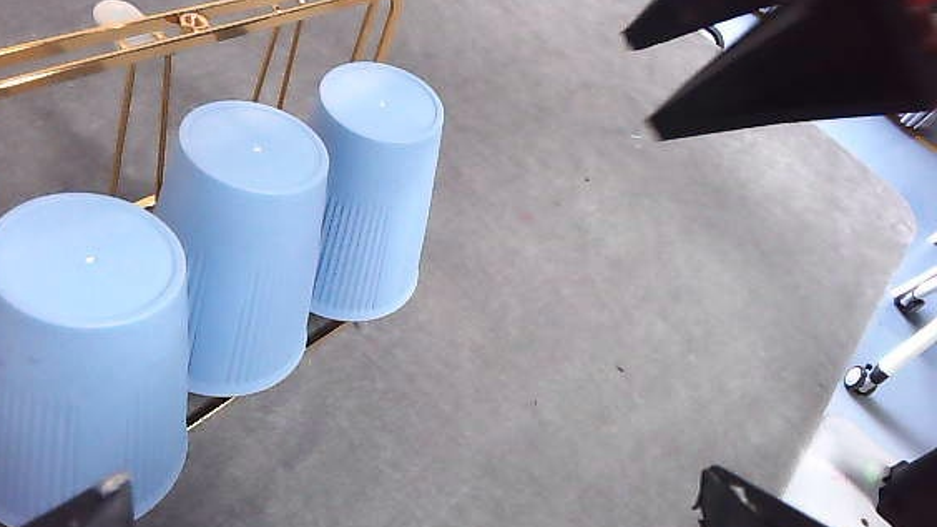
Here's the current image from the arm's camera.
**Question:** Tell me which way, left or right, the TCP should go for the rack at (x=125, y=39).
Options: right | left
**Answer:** left

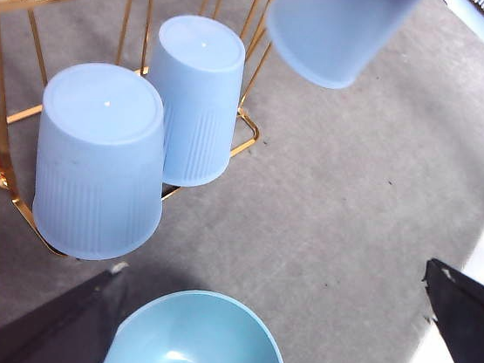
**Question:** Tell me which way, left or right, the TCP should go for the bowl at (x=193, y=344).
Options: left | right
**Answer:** left

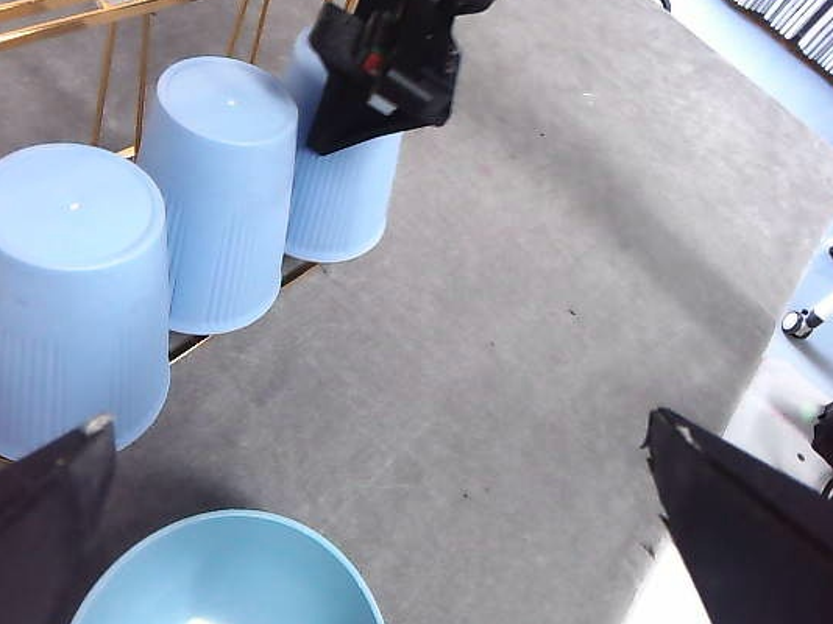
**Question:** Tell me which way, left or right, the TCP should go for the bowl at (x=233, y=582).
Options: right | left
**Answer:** left

